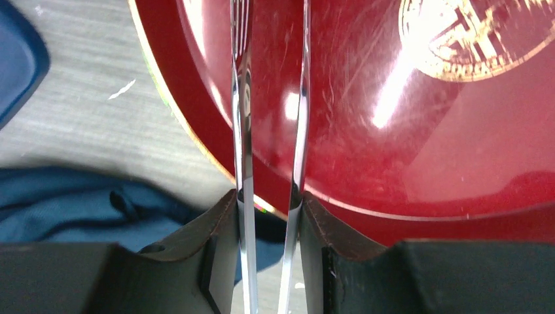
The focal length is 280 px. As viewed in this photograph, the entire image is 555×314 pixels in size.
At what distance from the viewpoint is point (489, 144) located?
16.2 centimetres

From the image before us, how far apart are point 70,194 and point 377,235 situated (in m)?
0.23

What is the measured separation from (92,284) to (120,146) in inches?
7.82

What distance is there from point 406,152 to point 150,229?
0.19 m

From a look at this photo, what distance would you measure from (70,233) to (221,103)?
0.545 ft

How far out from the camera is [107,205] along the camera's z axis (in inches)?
8.19

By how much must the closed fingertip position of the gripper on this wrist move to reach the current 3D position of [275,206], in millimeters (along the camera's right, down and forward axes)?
(4, 12, 36)

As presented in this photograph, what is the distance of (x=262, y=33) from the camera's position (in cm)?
14.1

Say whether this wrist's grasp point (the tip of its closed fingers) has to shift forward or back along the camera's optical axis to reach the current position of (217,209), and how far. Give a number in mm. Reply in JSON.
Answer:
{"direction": "back", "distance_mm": 39}

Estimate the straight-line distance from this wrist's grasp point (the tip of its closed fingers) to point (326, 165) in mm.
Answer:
56

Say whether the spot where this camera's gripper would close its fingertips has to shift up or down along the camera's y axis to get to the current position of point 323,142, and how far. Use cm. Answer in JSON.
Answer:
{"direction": "up", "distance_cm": 2.9}

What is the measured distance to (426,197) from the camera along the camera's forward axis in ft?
0.63

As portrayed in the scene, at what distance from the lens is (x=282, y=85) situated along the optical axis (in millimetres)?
158

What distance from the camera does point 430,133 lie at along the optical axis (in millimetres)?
163

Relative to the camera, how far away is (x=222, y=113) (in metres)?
0.17

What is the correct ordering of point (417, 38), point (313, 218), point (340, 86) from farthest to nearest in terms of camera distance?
point (340, 86)
point (417, 38)
point (313, 218)

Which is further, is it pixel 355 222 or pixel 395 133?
pixel 355 222

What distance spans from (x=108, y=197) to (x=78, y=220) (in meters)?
0.04

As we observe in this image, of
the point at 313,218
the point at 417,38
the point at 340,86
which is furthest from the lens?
the point at 340,86

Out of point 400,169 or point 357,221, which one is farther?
point 357,221

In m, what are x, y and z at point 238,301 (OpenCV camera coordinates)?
(-0.042, 0.167, 0.334)

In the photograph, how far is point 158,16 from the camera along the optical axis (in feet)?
0.43

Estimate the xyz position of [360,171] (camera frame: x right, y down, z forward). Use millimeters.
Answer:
(58, 7, 188)

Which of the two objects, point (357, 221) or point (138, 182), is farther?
point (138, 182)

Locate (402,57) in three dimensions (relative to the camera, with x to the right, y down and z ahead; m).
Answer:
(0.064, -0.051, 0.139)

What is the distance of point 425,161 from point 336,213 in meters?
0.07

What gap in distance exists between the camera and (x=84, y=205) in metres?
0.21
